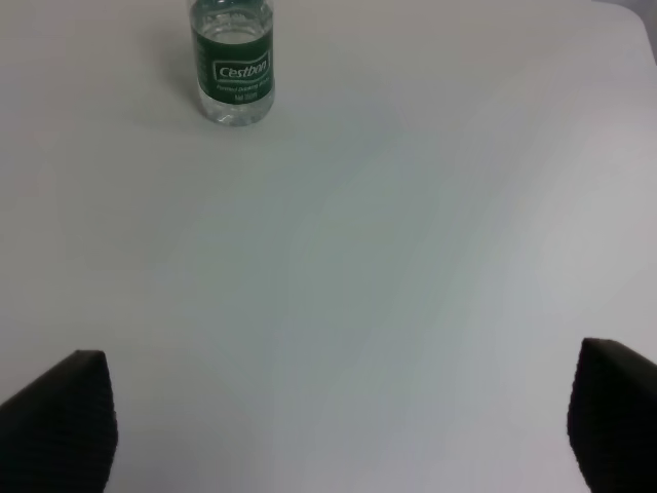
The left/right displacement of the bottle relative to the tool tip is 6 cm left.
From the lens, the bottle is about 39 cm away.
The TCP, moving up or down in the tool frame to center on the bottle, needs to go 5 cm up.
